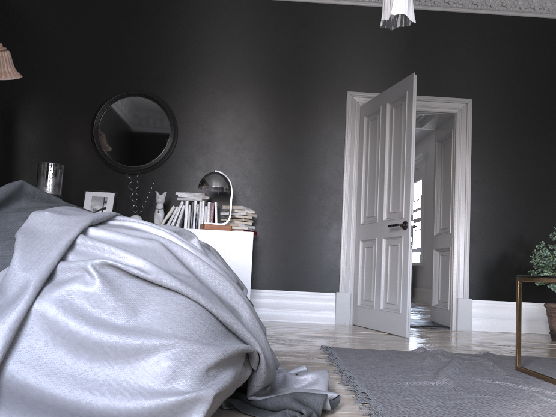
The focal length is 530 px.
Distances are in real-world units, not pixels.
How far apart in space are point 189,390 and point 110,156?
4.58 m

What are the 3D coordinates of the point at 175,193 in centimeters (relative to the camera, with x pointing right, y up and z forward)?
(-104, 15, 540)

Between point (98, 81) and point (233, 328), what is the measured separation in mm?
4737

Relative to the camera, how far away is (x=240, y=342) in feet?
5.99

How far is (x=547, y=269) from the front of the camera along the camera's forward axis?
5.47 m

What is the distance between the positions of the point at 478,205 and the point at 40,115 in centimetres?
483

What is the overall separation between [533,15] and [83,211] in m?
5.78

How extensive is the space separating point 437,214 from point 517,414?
451cm

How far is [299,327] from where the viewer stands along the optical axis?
5.09 m

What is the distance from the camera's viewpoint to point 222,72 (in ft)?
19.3

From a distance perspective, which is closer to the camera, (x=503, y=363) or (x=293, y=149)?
(x=503, y=363)

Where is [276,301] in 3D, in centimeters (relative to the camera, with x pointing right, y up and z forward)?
(-1, -98, 559)

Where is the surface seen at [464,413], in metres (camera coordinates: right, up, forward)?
(0.72, -0.79, 2.03)

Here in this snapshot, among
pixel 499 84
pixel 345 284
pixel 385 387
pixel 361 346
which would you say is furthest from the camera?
pixel 499 84

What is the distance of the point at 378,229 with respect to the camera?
524 cm

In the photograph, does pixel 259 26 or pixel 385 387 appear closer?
pixel 385 387

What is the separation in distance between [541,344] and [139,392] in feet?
13.9

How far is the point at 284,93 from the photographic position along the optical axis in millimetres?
5883

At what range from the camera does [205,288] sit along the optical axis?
5.91 ft

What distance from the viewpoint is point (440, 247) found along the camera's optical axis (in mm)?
6173

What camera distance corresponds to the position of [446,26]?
606cm

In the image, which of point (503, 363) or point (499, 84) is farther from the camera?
point (499, 84)

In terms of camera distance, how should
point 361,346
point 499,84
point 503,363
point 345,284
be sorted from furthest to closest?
point 499,84
point 345,284
point 361,346
point 503,363
